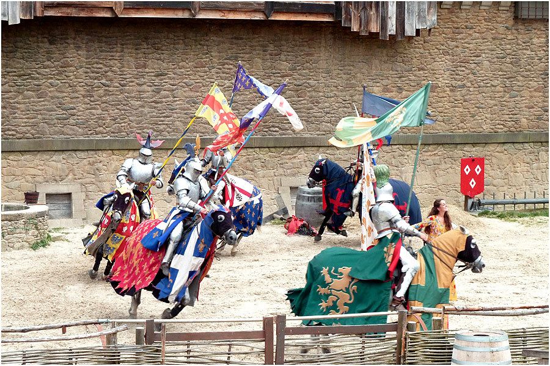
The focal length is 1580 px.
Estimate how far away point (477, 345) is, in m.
10.40
